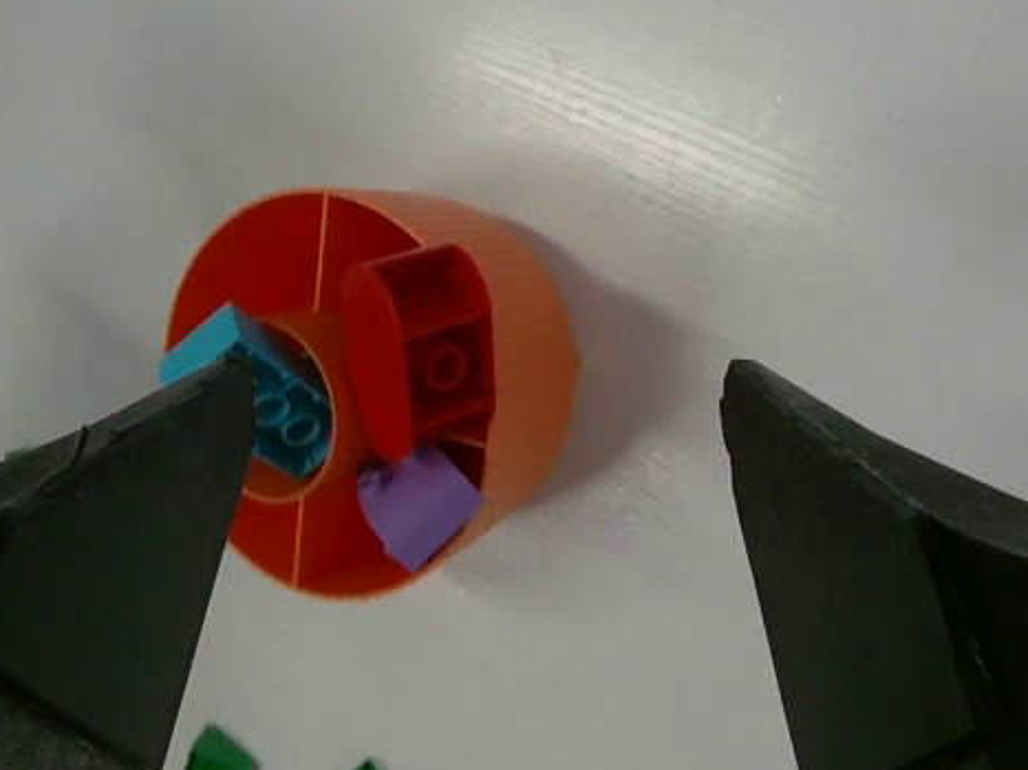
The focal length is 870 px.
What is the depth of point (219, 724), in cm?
45.5
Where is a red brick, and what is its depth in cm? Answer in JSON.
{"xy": [433, 358], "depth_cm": 25.6}
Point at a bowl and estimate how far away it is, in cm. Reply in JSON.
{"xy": [543, 338], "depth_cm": 32.3}
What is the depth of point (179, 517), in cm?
11.8
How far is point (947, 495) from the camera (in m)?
0.087
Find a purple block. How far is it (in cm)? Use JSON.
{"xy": [420, 504], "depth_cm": 27.1}
